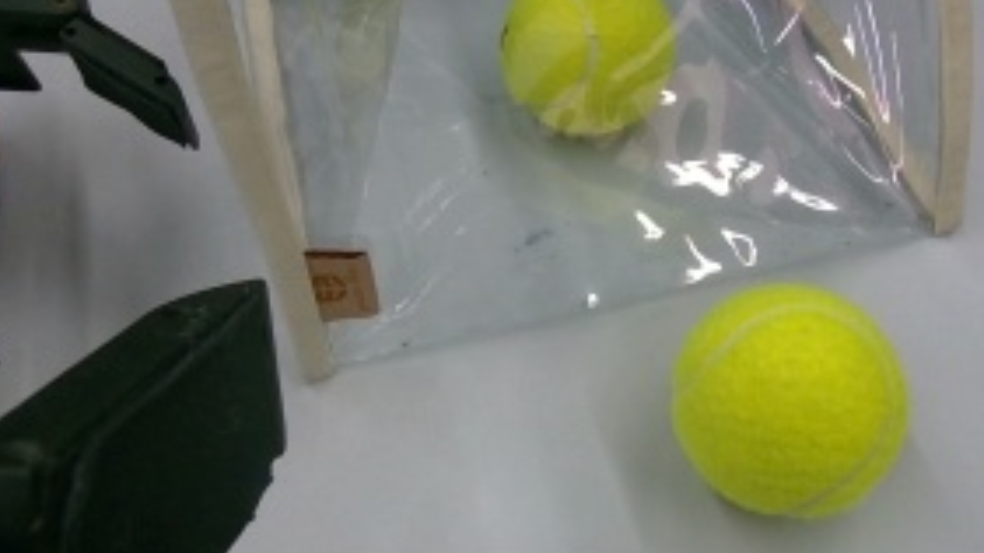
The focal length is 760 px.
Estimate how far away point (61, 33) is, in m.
0.212
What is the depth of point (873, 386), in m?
0.197
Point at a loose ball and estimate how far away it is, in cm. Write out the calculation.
Location: (789, 400)
Edge pixels: (670, 402), (908, 402)
Apparent size = 908 - 670 = 238 px
Physical size: about 6.4 cm
Depth = focal length * physical size / apparent size = 760 * 6.4 / 238 = 20.4 cm
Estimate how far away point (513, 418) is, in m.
0.252
